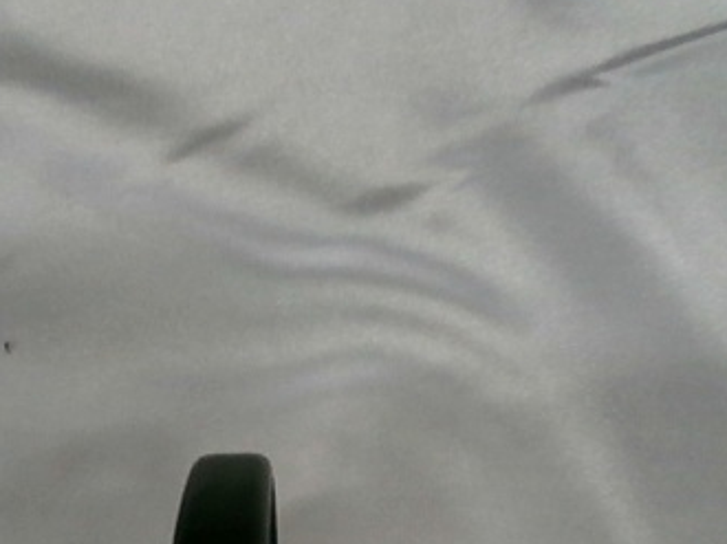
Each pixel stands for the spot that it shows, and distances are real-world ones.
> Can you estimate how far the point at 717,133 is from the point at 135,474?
18 centimeters
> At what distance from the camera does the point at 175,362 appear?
23 centimeters
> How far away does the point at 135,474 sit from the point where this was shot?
24 centimeters
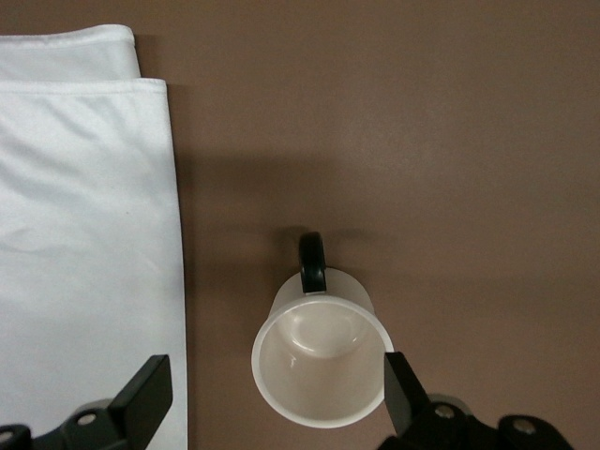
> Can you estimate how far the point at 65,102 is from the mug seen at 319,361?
31 centimeters
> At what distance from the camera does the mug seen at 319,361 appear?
32 centimeters
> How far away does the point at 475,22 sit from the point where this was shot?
27 centimeters
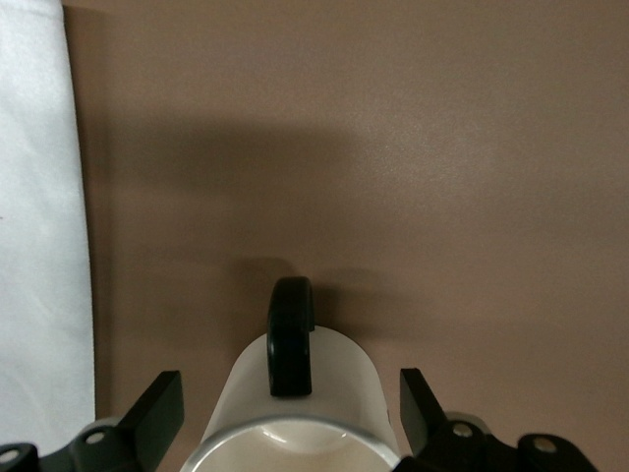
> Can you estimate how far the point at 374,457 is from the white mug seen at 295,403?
8 centimeters
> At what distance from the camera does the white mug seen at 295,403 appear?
14 centimeters
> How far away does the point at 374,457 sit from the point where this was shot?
19 centimeters
